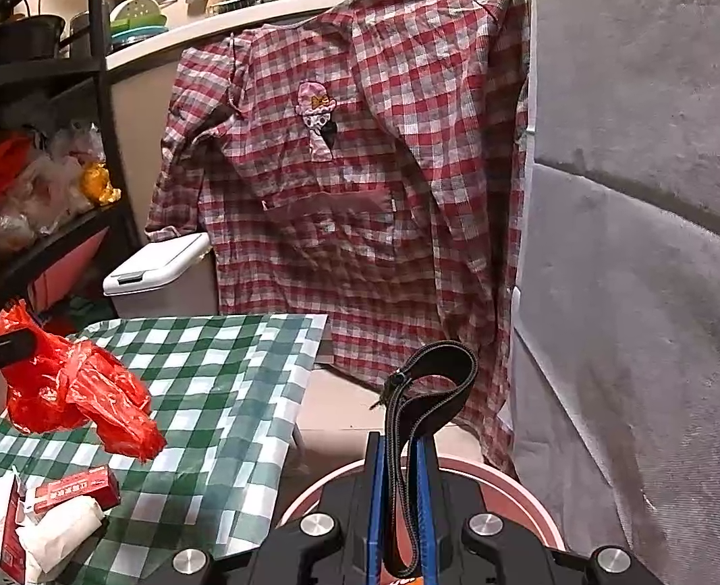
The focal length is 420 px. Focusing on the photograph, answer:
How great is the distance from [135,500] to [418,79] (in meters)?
0.570

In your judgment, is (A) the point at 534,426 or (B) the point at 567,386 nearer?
(B) the point at 567,386

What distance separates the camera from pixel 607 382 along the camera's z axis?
23.8 cm

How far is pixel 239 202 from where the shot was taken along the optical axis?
2.854 feet

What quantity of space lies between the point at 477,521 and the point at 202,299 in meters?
0.890

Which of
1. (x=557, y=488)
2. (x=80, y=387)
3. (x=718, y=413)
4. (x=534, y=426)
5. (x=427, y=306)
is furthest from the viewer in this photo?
(x=427, y=306)

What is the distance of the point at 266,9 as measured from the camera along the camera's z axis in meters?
0.690

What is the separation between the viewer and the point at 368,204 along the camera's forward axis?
678 millimetres

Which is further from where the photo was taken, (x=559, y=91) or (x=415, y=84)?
(x=415, y=84)

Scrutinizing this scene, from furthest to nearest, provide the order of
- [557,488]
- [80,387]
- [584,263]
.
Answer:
[557,488] > [584,263] > [80,387]

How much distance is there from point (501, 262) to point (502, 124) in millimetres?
179

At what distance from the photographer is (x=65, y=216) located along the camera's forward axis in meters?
0.770

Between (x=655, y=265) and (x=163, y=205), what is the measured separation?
0.935 meters

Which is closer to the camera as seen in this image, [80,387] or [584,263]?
[80,387]

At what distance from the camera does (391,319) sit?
2.601 ft

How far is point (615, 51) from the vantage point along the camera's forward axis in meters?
0.194

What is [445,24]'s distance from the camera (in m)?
0.434

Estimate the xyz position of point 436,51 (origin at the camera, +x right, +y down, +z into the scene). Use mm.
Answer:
(87, -308, 455)

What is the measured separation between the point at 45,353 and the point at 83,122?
0.893 meters

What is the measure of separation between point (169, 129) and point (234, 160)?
18.3 cm

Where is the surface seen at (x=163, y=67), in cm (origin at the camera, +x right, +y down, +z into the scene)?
(-44.5, -51.4, 75.5)

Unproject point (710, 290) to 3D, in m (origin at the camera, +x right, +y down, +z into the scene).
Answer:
(0.151, -0.007, 0.133)

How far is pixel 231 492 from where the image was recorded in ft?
1.014
